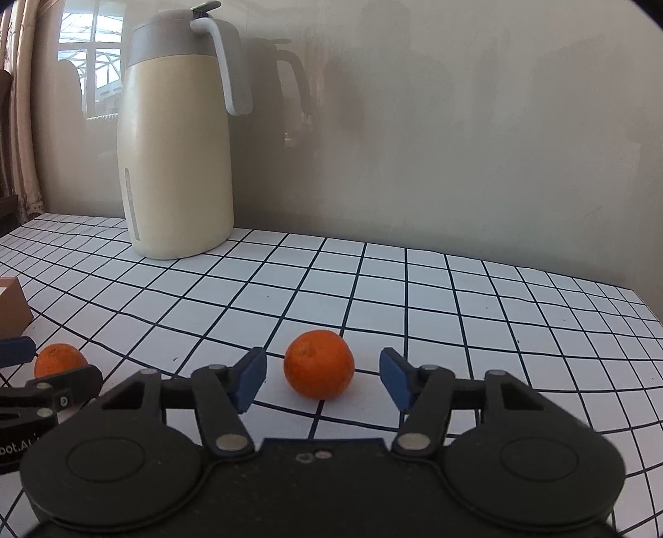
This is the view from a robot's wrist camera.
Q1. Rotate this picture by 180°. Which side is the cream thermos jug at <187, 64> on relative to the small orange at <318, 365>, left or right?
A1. right

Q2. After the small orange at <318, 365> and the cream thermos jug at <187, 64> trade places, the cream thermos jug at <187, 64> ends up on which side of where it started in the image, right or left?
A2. right

